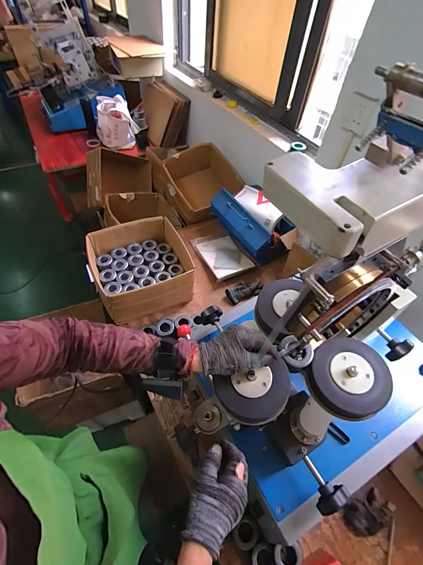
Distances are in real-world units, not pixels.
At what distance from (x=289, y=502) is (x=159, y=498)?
3.004ft

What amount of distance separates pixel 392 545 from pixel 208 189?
4.781 ft

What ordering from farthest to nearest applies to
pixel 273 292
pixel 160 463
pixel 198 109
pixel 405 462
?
1. pixel 198 109
2. pixel 160 463
3. pixel 405 462
4. pixel 273 292

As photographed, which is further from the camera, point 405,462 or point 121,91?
point 121,91

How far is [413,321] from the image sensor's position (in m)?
0.845

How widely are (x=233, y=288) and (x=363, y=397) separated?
27.05 inches

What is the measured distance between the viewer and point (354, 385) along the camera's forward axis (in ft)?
1.528

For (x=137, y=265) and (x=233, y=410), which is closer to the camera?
(x=233, y=410)

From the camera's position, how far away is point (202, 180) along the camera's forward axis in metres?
1.457

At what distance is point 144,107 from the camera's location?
175.3cm

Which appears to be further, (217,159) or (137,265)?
(217,159)

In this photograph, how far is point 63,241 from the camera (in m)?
2.109

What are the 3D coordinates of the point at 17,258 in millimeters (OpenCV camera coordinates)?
(-1424, -173, 2007)

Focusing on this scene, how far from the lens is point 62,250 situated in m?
2.074

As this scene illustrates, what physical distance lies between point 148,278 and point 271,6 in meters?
1.177

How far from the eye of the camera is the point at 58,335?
14.96 inches

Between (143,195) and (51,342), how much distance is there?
1235 millimetres

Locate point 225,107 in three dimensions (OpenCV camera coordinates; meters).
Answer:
(0.071, -0.901, 1.415)

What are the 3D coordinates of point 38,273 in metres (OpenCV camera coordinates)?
(-1.269, -0.068, 2.014)

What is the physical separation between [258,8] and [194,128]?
0.609 m

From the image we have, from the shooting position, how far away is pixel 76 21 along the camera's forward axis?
5.310 ft

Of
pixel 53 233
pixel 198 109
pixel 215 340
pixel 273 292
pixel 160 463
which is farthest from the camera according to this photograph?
pixel 53 233

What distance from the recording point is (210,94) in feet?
4.899
